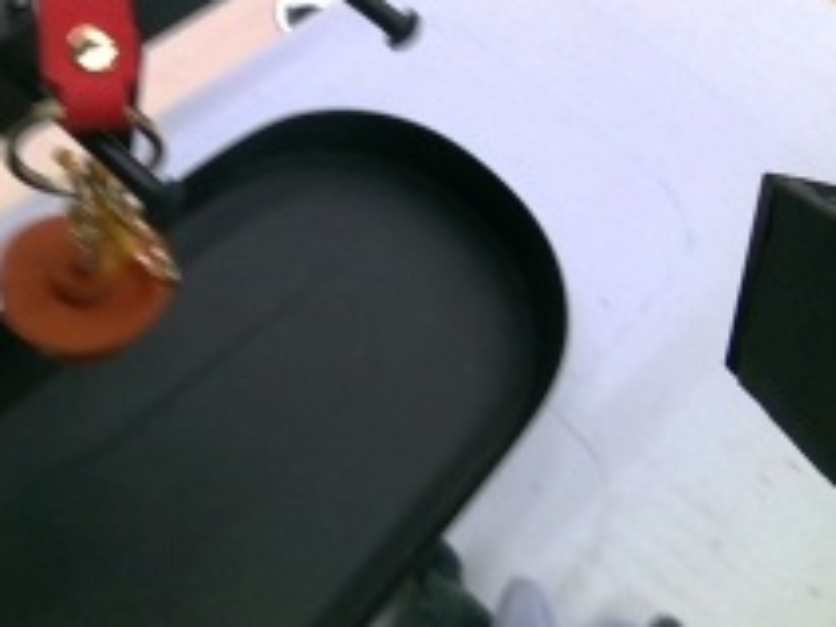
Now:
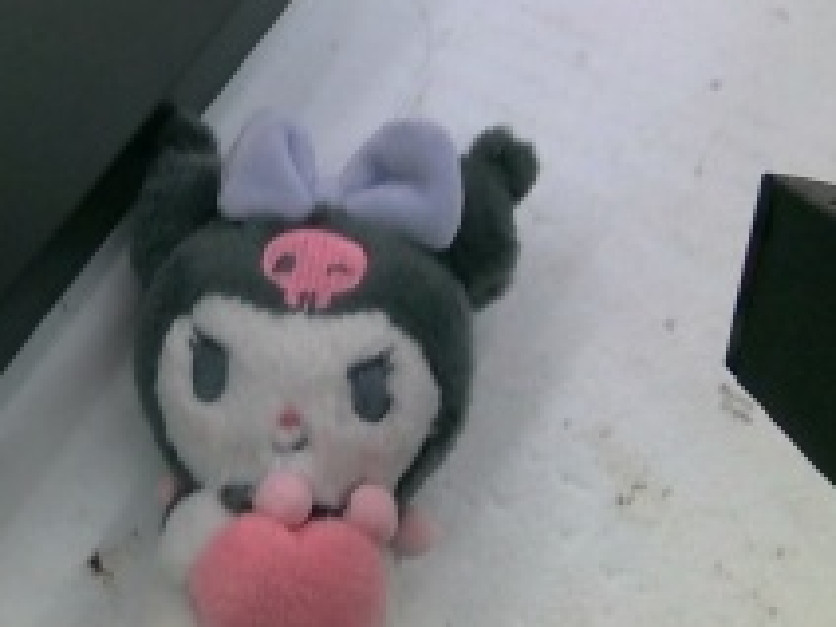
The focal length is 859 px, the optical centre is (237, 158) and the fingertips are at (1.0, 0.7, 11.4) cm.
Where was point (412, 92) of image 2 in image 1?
[591, 543]
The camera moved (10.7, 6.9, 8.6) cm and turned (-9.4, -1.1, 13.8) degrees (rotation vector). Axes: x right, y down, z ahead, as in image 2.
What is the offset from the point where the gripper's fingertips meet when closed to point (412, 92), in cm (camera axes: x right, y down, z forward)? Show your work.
In image 1: (591, 543)
Lens distortion: small
With the camera's turn undone = (591, 543) rotated by (9.4, 1.1, -13.8) degrees = (655, 297)
Parallax in x = 655 − 412 = 243 px
Pixels from centre = 655 − 237 = 418 px
Depth = (focal length × move right − pixels from centre × move ahead) / parallax = (859 × 10.7 − 418 × 8.6) / 243 = (9191.3 − 3594.8) / 243 = 5596.5 / 243 = 23.0 cm
Right of the camera = (x − centre x) × depth / focal length = (412 − 237) × 23.0 / 859 = 4.7 cm
Down from the camera = (y − centre y) × depth / focal length = (92 − 158) × 23.0 / 859 = -1.8 cm
Offset = (right, down, depth) − fingertips = (4.7, -1.8, 23.0) − (1.0, 0.7, 11.4) = (3.7, -2.5, 11.6) cm
Between the fingers? no
